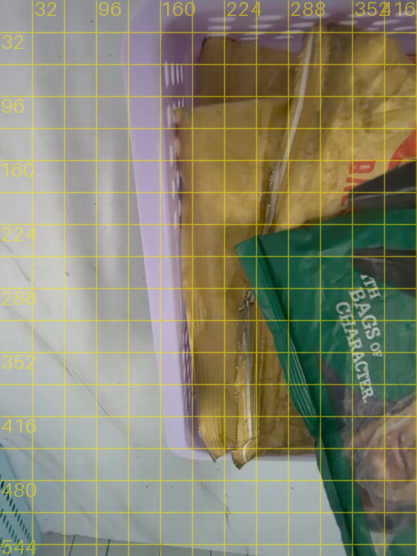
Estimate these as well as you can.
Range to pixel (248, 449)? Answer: 7.9 in
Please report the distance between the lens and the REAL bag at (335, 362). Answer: 5.9 in
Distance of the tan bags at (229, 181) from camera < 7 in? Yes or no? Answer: yes
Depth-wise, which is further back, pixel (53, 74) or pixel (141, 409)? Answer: pixel (141, 409)
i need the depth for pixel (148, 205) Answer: 4.7 in
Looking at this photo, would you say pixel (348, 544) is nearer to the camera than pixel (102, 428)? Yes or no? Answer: yes
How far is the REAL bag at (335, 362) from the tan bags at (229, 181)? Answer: 3.6 in
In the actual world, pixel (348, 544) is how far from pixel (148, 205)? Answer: 7.6 in
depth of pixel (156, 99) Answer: 3.8 in
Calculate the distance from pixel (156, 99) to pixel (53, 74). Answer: 4.1 in
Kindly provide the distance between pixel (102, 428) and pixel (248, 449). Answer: 8.9 in
